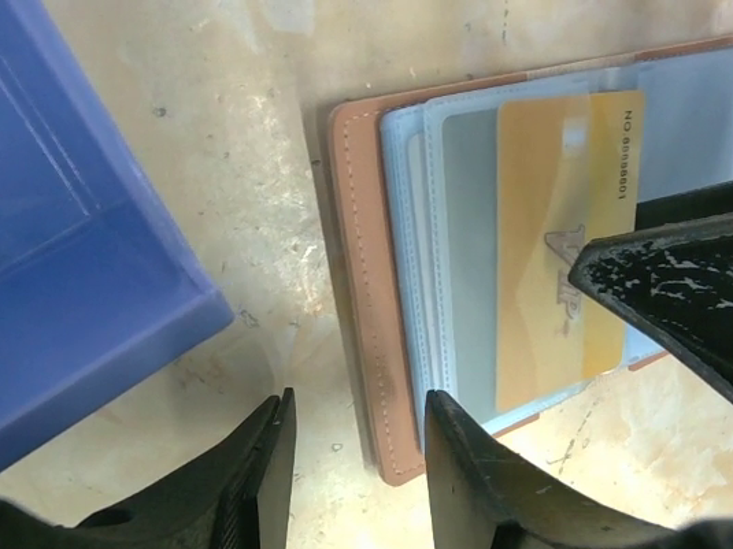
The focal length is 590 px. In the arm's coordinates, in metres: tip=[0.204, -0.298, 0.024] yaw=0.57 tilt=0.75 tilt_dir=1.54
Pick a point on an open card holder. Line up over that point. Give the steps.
Open card holder: at (359, 247)
Where the gripper would land: (337, 390)
Gap right in the image ≈ 0.004 m
Gap up in the image ≈ 0.039 m
Image right, in the arm's axes = (cos(yaw), sin(yaw)) = (cos(0.57), sin(0.57)) = (0.842, 0.540)
Image up, in the arm's axes = (-sin(yaw), cos(yaw)) = (-0.540, 0.842)
Move = gap right × image right + gap up × image up = 0.004 × (0.842, 0.540) + 0.039 × (-0.540, 0.842) = (-0.018, 0.035) m
Goal = tip + move = (0.204, -0.298) + (-0.018, 0.035) = (0.186, -0.263) m
Length of the move = √((-0.018)² + 0.035²) = 0.039 m
Lined up to begin with (within 0.02 m)? 0.039 ≥ 0.02, so no
